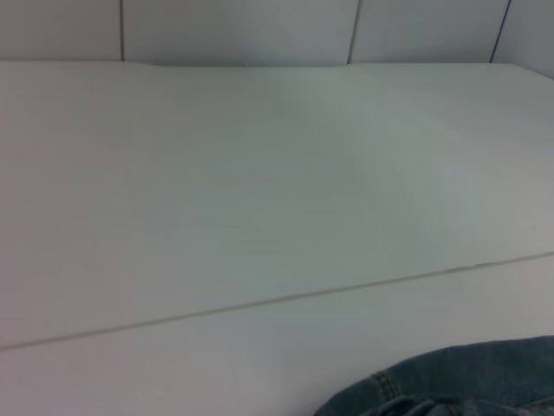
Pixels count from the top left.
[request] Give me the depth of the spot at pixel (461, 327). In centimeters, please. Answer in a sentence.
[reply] From the viewpoint of this photo, the spot at pixel (461, 327) is 38 centimetres away.
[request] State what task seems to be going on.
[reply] Possibly handling or folding clothing
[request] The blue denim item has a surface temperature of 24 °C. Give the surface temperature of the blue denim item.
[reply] 24 °C
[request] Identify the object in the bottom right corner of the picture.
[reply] It is a piece of blue denim fabric with stitched seams, apparently a garment.
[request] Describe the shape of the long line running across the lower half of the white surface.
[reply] Thin and nearly straight
